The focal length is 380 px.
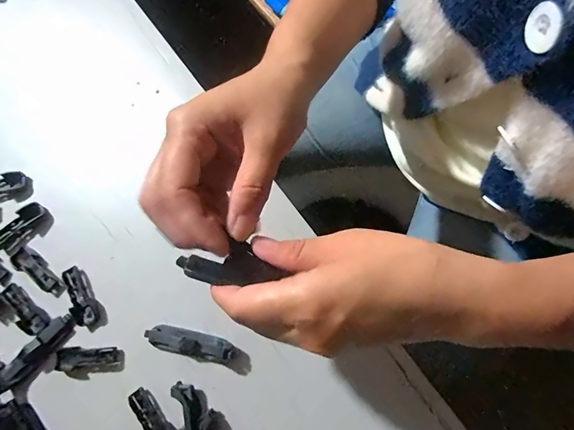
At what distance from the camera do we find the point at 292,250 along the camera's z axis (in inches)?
8.08

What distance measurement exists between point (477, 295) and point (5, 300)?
14.48 inches

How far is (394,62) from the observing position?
1.178 feet

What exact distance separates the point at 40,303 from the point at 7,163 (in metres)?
0.140

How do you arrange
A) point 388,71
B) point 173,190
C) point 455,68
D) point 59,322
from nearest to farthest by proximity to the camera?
point 173,190 < point 455,68 < point 59,322 < point 388,71

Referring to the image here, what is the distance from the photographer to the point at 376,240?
195 millimetres

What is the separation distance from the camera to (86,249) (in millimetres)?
340

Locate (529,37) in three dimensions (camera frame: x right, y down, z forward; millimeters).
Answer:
(121, -89, 188)

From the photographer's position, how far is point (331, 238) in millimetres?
206

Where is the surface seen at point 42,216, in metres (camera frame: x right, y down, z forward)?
(-0.220, 0.001, 0.349)

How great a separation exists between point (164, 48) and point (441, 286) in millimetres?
345

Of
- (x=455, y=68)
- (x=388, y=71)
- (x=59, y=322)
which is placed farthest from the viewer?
(x=388, y=71)

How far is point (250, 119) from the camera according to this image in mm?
199

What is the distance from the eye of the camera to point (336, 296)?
17.7 centimetres

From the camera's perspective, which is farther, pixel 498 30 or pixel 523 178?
pixel 523 178

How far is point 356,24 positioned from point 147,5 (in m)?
0.617

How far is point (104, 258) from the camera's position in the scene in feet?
1.107

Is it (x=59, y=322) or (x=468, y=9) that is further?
(x=59, y=322)

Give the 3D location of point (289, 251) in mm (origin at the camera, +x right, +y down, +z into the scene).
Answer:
(1, 20, 205)

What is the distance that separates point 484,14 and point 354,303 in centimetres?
16.9

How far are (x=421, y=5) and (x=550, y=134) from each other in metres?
0.111

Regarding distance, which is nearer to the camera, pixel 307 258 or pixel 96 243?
pixel 307 258

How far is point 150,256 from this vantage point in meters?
0.339
